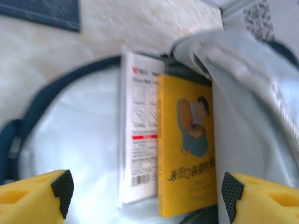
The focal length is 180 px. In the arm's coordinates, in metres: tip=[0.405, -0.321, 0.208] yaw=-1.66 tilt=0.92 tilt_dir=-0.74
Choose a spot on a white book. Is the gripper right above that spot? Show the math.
White book: at (138, 135)
Spot straight below the gripper: (60, 165)
Offset right in the picture ≈ 0.097 m
Offset up in the picture ≈ 0.042 m
Picture right, in the arm's axes = (cos(yaw), sin(yaw)) = (cos(-1.66), sin(-1.66)) = (-0.089, -0.996)
Picture up, in the arm's axes = (-sin(yaw), cos(yaw)) = (0.996, -0.089)
Move = offset right × picture right + offset up × picture up = 0.097 × (-0.089, -0.996) + 0.042 × (0.996, -0.089) = (0.033, -0.100) m
Target = tip + move = (0.405, -0.321) + (0.033, -0.100) = (0.438, -0.421) m
Distance to move = √(0.033² + (-0.100)²) = 0.105 m
Lined up (within 0.02 m)? 0.105 ≥ 0.02, so no
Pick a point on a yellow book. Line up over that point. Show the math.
Yellow book: at (187, 144)
Spot straight below the gripper: (60, 165)
Offset right in the picture ≈ 0.176 m
Offset up in the picture ≈ 0.031 m
Picture right, in the arm's axes = (cos(yaw), sin(yaw)) = (cos(-1.66), sin(-1.66)) = (-0.089, -0.996)
Picture up, in the arm's axes = (-sin(yaw), cos(yaw)) = (0.996, -0.089)
Move = offset right × picture right + offset up × picture up = 0.176 × (-0.089, -0.996) + 0.031 × (0.996, -0.089) = (0.015, -0.178) m
Target = tip + move = (0.405, -0.321) + (0.015, -0.178) = (0.420, -0.499) m
Distance to move = √(0.015² + (-0.178)²) = 0.179 m
Lined up before the move (within 0.02 m)? 0.179 ≥ 0.02, so no
